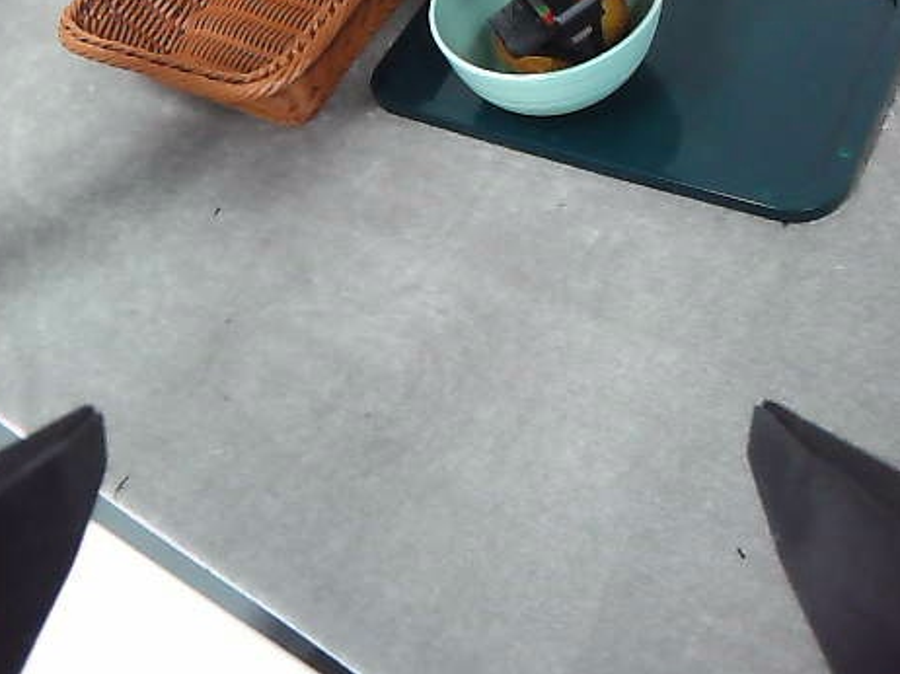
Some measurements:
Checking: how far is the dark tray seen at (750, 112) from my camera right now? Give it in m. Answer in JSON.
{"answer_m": 0.434}
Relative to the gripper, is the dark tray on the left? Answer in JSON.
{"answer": false}
